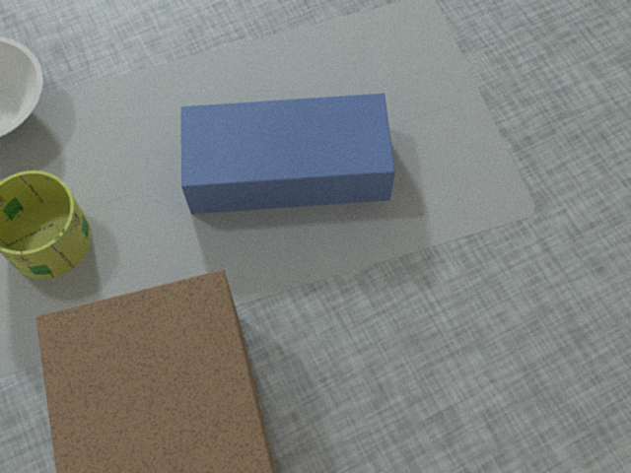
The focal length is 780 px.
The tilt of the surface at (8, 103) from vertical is 89 deg.
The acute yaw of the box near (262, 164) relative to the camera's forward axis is 86 deg.
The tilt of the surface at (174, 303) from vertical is 90 deg.
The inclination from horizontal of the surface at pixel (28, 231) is 0 deg.
